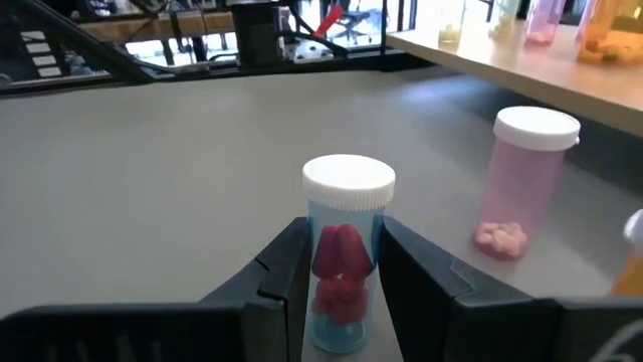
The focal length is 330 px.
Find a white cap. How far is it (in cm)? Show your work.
Position in the image: (349, 180)
Edge pixels: (304, 180), (393, 185)
Apparent size = √((393 - 304)² + (185 - 180)²) = 89 px
Actual size ≈ 2.5 cm
Depth = focal length × actual size / apparent size = 330 × 2.5 / 89 = 9.3 cm
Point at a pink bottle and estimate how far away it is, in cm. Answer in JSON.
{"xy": [537, 131], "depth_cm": 11.5}
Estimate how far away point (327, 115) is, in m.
0.29
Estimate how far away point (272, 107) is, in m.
0.31
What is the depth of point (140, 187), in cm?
20.1
